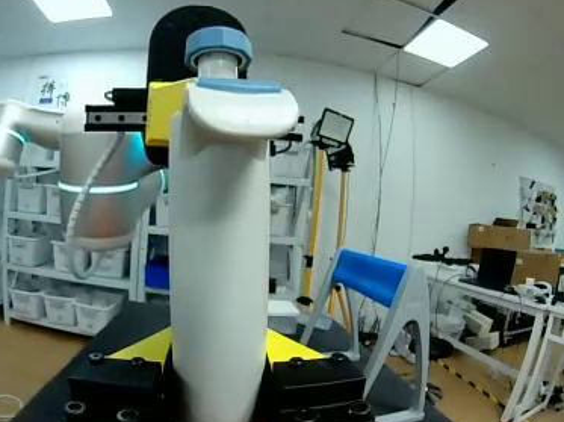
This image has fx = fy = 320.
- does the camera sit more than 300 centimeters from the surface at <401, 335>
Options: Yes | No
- No
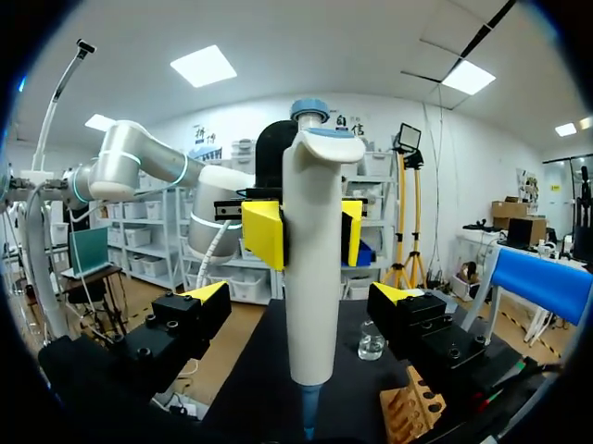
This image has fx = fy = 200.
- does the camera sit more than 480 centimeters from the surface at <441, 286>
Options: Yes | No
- No
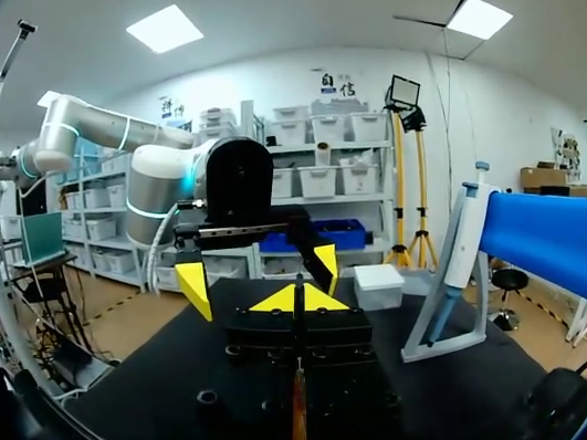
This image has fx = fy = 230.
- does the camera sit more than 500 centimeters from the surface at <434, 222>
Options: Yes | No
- No
